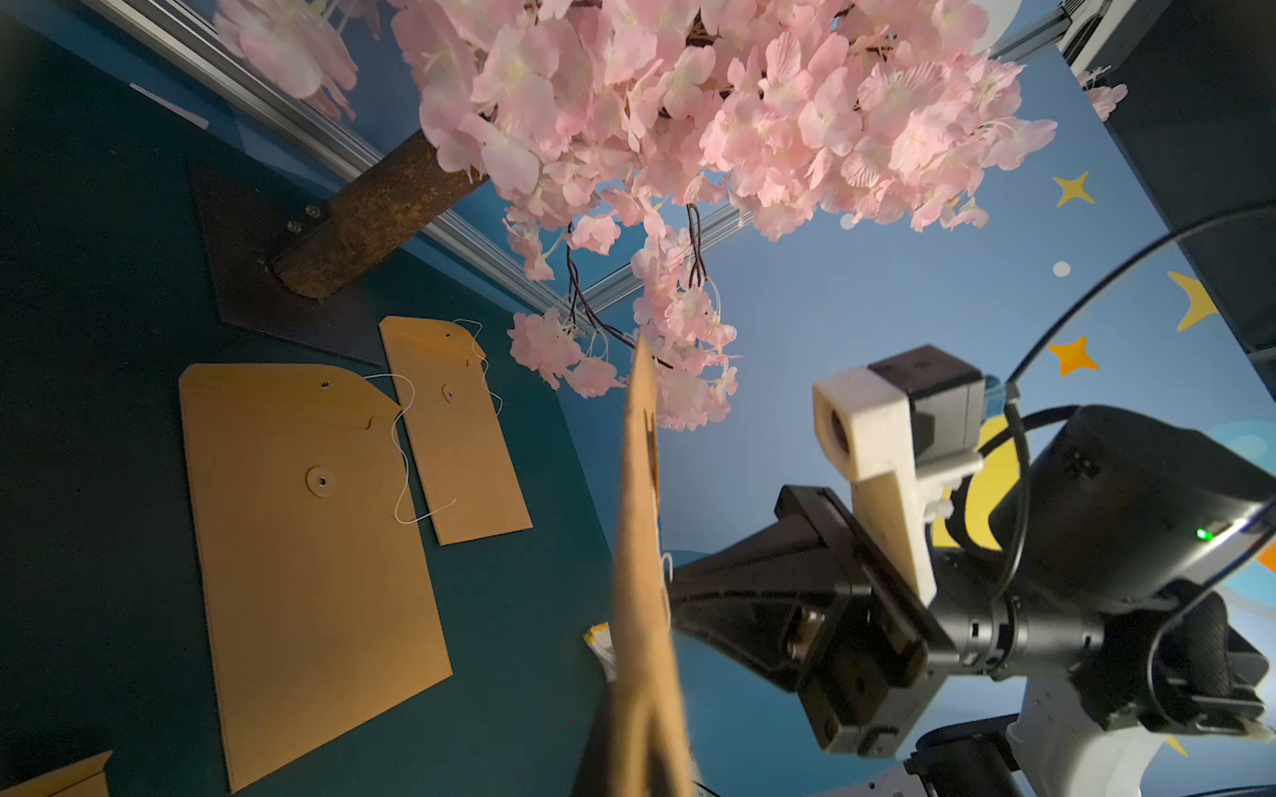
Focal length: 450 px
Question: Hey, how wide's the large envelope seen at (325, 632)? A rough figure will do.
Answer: roughly 156 millimeters

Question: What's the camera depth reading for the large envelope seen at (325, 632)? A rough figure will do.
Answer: roughly 307 millimeters

